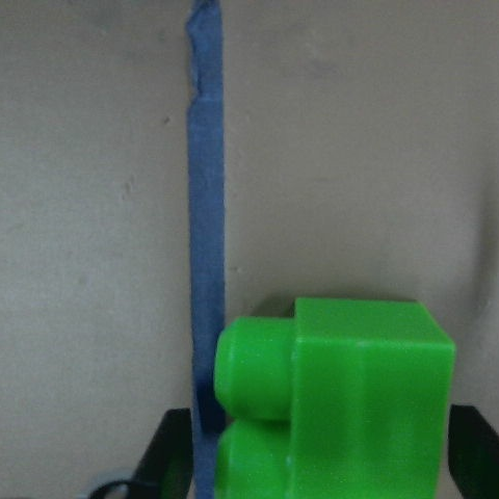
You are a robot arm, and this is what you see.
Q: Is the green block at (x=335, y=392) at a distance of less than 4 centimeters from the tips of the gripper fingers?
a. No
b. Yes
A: a. No
